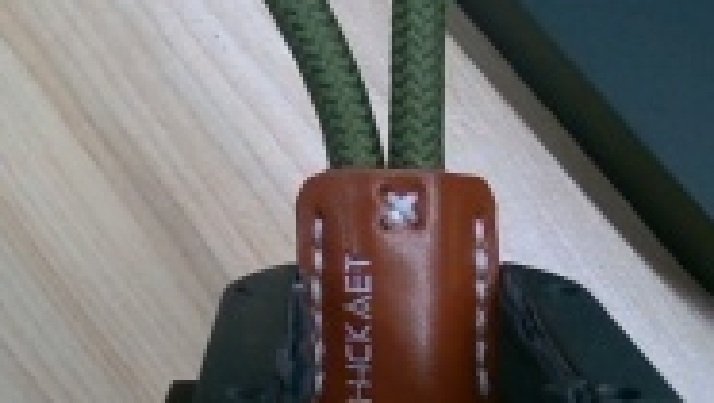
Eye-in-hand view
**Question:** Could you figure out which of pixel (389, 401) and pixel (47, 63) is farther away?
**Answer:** pixel (47, 63)

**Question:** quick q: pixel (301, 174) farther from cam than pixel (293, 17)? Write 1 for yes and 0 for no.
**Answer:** 1

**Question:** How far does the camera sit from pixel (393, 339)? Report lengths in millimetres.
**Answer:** 93 millimetres

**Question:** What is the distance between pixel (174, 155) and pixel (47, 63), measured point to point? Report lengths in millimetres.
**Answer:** 47 millimetres

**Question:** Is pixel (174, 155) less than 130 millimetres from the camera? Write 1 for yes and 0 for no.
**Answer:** 0

